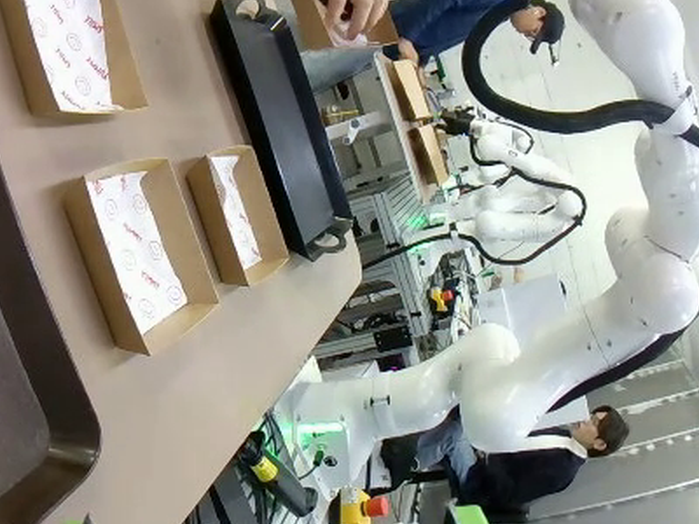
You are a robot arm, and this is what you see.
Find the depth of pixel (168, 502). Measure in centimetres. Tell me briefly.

The camera sees pixel (168, 502) at a depth of 45.8 cm.

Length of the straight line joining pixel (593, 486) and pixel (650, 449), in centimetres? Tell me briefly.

The distance of pixel (593, 486) from pixel (650, 449) is about 51.4 cm.

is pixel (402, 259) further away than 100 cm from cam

yes

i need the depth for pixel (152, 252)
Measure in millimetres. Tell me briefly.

In camera coordinates, pixel (152, 252) has a depth of 535 mm.

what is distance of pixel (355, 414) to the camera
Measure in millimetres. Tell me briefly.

The distance from the camera to pixel (355, 414) is 1044 mm.

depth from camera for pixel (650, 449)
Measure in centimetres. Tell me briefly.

From where the picture was taken, pixel (650, 449) is about 407.3 cm away.

